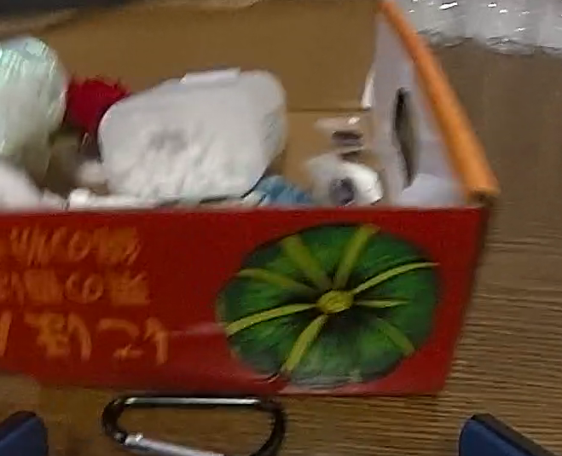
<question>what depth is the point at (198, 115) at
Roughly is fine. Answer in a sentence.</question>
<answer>The point at (198, 115) has a depth from the camera of 24 cm.</answer>
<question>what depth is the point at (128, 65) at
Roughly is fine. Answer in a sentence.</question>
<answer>The point at (128, 65) has a depth from the camera of 36 cm.</answer>
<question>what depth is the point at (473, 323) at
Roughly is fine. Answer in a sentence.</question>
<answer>The point at (473, 323) has a depth from the camera of 22 cm.</answer>
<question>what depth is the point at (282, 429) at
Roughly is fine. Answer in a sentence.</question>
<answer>The point at (282, 429) has a depth from the camera of 18 cm.</answer>
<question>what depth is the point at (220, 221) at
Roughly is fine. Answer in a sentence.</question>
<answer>The point at (220, 221) has a depth from the camera of 15 cm.</answer>
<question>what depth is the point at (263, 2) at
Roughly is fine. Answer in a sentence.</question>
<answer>The point at (263, 2) has a depth from the camera of 34 cm.</answer>
